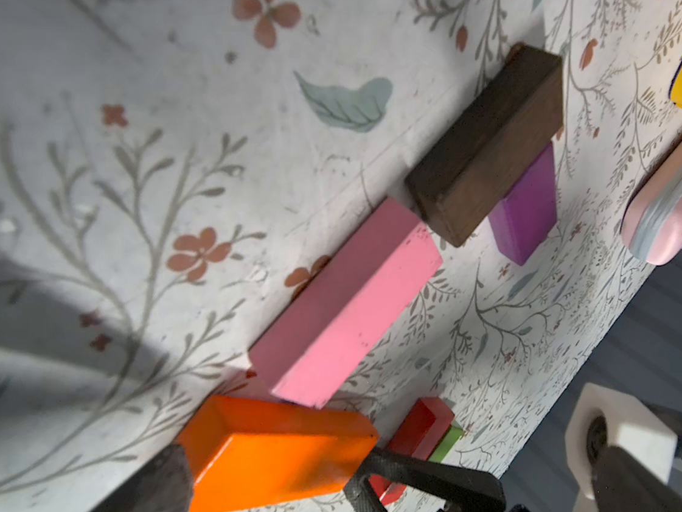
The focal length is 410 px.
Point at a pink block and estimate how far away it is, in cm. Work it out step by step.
Pixel: (309, 350)
Edges: (272, 393), (423, 223)
Size in the image = √((423 − 272)² + (393 − 223)²) = 227 px
True size ≈ 5.9 cm
Distance = focal length × true size ÷ size in the image = 410 × 5.9 ÷ 227 = 10.7 cm
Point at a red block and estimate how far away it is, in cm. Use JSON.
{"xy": [426, 424], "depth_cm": 22.5}
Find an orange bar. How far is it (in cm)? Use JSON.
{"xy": [269, 454], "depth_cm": 12.3}
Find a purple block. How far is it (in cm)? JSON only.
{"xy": [524, 215], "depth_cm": 16.8}
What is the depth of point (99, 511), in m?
0.07
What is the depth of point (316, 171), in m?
0.10
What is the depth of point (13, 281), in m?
0.07
